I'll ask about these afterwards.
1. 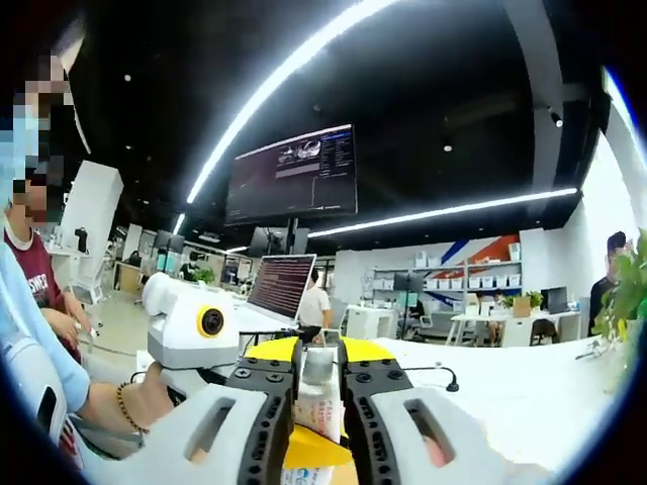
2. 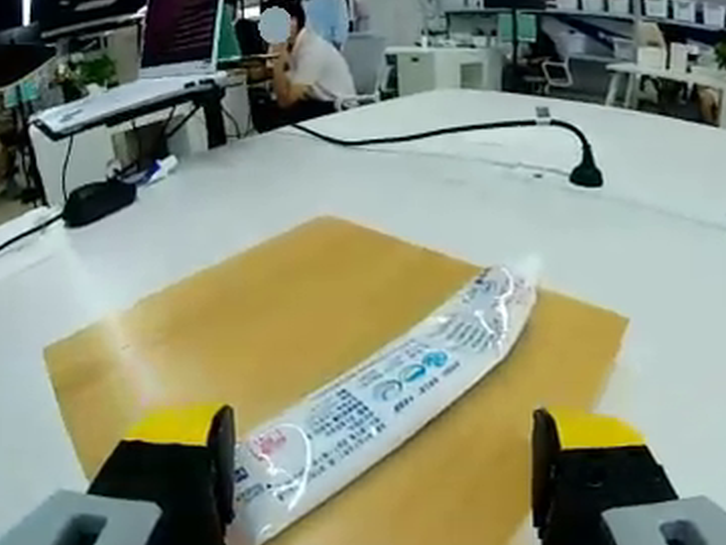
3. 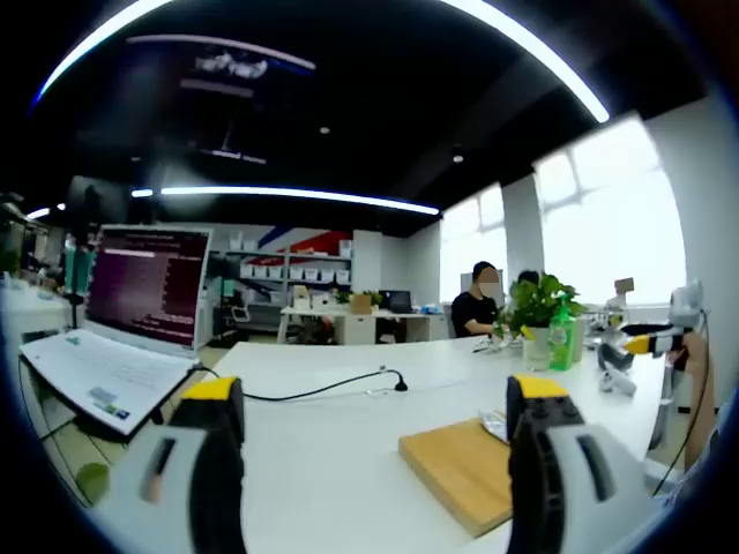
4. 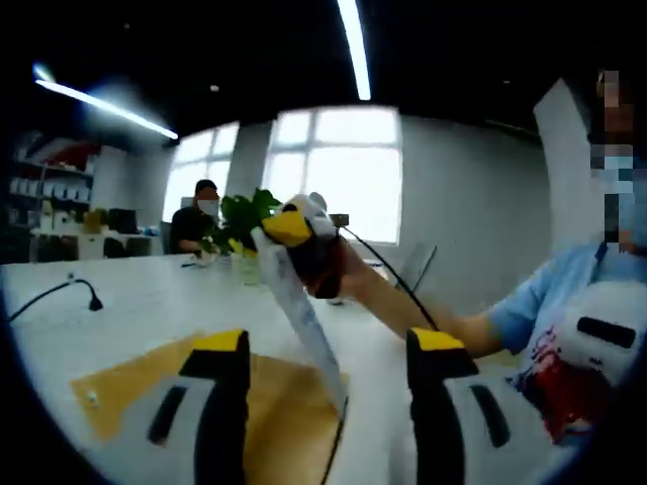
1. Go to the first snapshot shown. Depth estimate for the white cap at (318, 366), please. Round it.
10 centimeters
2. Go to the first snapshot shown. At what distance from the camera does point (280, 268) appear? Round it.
79 centimeters
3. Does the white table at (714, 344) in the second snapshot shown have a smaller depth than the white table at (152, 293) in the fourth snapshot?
Yes
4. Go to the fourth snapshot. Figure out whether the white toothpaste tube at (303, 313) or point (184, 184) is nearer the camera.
The white toothpaste tube at (303, 313)
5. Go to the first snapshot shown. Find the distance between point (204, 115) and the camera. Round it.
200 centimeters
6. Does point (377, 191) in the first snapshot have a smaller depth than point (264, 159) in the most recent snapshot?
No
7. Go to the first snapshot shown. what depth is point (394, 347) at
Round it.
89 centimeters
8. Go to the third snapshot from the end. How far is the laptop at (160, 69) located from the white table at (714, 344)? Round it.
81 centimeters
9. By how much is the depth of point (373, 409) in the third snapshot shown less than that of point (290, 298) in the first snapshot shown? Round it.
20 centimeters
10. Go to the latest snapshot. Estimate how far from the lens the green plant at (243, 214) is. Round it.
83 centimeters
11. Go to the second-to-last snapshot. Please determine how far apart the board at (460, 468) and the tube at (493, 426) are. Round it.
12 centimeters
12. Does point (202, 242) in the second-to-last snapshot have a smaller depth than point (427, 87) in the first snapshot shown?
Yes
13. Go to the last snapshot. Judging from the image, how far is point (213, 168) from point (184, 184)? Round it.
77 centimeters
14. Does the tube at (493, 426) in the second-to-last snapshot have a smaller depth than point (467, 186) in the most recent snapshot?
Yes
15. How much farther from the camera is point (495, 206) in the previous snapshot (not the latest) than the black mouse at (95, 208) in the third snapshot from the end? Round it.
275 centimeters
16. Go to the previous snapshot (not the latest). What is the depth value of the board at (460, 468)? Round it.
22 centimeters
